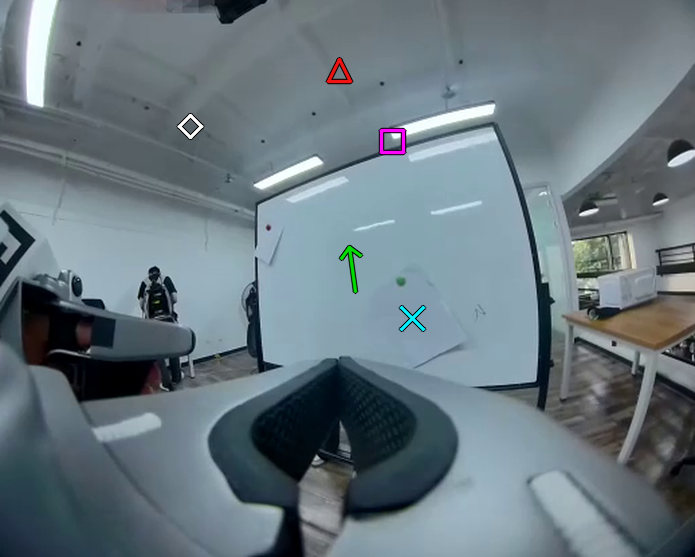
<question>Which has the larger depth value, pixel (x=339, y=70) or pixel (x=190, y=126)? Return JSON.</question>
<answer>{"answer": "pixel (x=190, y=126)"}</answer>
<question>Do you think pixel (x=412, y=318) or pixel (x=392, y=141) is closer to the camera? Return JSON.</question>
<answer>{"answer": "pixel (x=412, y=318)"}</answer>
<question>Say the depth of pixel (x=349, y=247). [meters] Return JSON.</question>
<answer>{"answer_m": 0.77}</answer>
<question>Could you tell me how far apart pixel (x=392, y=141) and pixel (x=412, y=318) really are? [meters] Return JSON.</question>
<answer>{"answer_m": 3.48}</answer>
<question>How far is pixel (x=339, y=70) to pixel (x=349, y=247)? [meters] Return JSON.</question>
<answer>{"answer_m": 2.57}</answer>
